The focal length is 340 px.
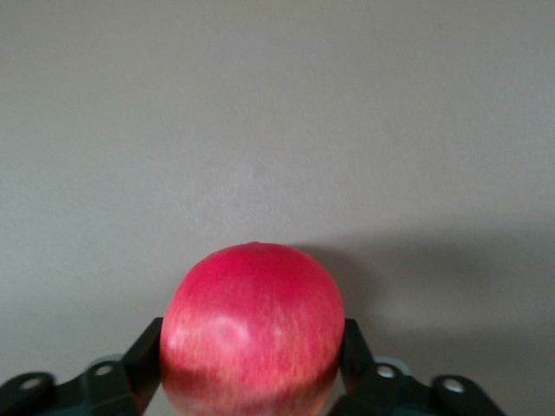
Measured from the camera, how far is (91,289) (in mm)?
203

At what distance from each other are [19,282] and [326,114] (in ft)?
0.715

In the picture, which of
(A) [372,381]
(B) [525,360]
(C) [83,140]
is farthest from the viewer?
(C) [83,140]

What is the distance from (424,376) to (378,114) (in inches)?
5.25

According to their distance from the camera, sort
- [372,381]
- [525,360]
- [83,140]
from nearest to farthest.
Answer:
[372,381]
[525,360]
[83,140]

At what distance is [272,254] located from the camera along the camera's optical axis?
13.4 centimetres

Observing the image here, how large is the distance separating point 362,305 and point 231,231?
0.080 m

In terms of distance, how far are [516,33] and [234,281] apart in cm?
17.7

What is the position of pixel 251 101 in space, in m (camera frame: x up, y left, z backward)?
(0.060, 0.015, -0.187)

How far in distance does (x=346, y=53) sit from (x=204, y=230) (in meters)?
0.124

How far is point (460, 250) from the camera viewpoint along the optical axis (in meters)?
0.163

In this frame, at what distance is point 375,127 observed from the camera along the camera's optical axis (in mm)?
173

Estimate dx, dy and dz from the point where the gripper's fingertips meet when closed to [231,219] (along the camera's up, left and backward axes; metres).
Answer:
(0.054, 0.016, -0.023)

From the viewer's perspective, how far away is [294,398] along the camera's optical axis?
11.1 cm

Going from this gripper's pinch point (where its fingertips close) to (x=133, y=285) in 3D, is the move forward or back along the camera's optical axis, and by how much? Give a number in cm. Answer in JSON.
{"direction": "forward", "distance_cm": 3.3}

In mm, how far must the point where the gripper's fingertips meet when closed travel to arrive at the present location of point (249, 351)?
55

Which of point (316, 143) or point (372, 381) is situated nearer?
point (372, 381)

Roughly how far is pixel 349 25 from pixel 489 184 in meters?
0.109

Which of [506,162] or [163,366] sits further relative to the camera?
[506,162]

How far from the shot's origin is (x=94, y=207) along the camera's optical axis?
20.4 centimetres

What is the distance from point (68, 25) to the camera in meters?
0.211

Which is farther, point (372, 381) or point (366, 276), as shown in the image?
point (366, 276)

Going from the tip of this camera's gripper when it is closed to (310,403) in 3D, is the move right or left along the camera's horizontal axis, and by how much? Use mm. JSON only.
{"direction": "right", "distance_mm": 21}

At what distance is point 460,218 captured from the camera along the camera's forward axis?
163mm

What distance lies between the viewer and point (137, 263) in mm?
197

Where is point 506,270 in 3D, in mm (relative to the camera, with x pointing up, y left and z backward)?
(-29, -108, -158)

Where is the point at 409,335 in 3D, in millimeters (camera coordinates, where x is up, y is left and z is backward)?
(-63, -65, -166)
